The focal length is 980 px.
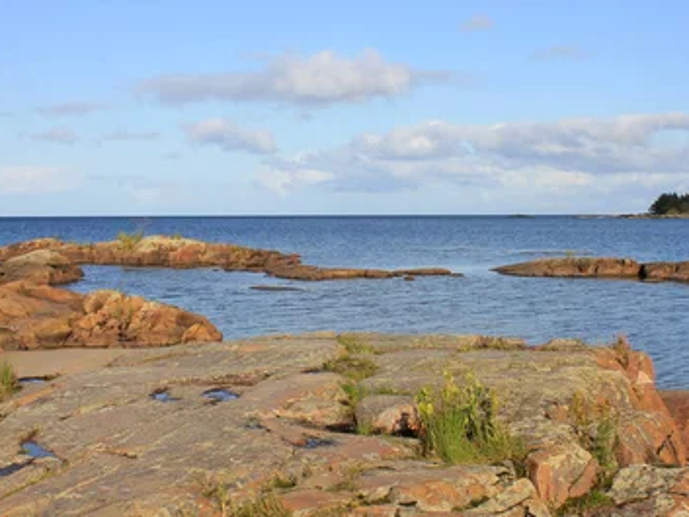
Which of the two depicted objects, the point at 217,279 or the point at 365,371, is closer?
the point at 365,371

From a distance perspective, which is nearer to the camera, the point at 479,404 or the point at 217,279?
the point at 479,404

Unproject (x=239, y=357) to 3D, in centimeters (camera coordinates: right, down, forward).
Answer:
(-166, 158, 1575)

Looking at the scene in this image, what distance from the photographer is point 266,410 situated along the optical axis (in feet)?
38.6

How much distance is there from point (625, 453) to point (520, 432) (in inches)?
51.2

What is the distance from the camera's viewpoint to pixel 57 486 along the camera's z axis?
940 cm

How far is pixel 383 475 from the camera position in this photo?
9.29 metres

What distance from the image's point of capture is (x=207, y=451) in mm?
10187

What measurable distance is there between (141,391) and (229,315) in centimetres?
2208

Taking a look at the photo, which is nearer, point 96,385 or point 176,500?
point 176,500

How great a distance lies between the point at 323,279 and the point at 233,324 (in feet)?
70.2

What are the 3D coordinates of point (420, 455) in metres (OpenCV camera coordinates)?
(0.78, 2.03, 10.08)

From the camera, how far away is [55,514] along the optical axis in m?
8.69

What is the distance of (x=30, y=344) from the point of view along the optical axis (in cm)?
2174

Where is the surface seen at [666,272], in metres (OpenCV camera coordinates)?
(17.91, 0.76, 53.56)

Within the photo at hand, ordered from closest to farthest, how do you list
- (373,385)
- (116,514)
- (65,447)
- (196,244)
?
(116,514) < (65,447) < (373,385) < (196,244)

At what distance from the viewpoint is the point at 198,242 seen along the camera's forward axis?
70275mm

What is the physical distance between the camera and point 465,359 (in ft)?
48.4

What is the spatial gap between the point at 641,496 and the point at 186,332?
51.2 ft

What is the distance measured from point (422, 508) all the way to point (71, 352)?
11.1 m

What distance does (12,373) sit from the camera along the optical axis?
14930 millimetres

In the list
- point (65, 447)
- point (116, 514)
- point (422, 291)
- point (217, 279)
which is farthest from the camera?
point (217, 279)

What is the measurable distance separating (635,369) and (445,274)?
1602 inches
